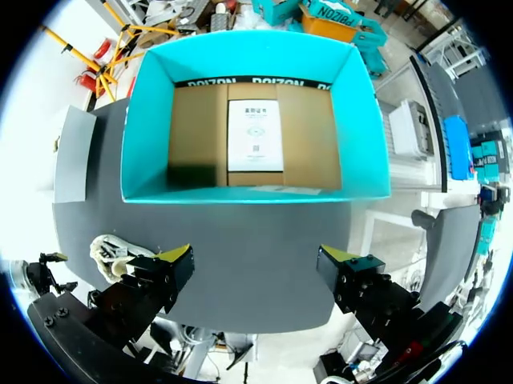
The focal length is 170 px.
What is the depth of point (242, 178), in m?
0.346
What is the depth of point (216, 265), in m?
0.350
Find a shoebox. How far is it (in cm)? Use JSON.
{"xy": [144, 121], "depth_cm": 23.5}
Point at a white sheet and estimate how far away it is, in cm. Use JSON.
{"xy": [256, 136], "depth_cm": 34.4}
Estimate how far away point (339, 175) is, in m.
0.344
